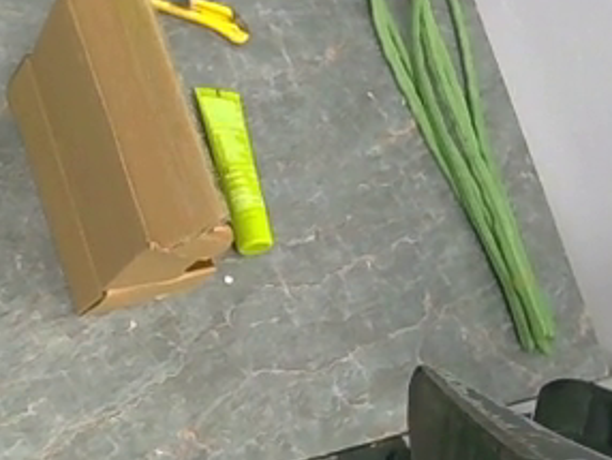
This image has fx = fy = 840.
- farther object (the surface at (512, 103) | the surface at (238, 356)): the surface at (512, 103)
- the surface at (307, 268) camera range: 72.3 cm
- deeper of the surface at (568, 195) and the surface at (281, 364): the surface at (568, 195)
- the surface at (142, 371) depth value: 58.8 cm
- the surface at (18, 28) range from camera: 62.6 cm
- the surface at (281, 364)–the surface at (18, 28) distance: 33.2 cm
